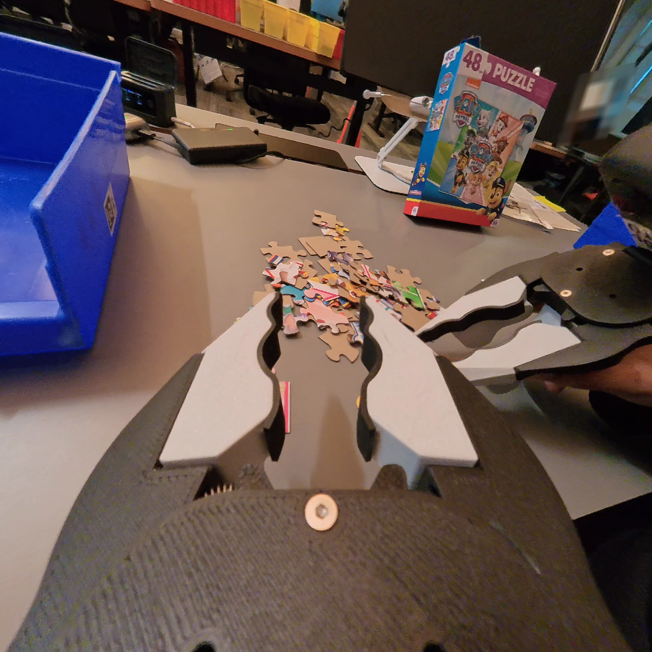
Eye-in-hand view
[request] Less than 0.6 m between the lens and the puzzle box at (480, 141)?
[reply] Yes.
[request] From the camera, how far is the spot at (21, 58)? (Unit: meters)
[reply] 0.248 m.
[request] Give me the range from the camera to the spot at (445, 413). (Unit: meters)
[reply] 0.073 m.
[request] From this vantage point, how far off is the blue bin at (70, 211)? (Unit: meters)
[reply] 0.143 m.
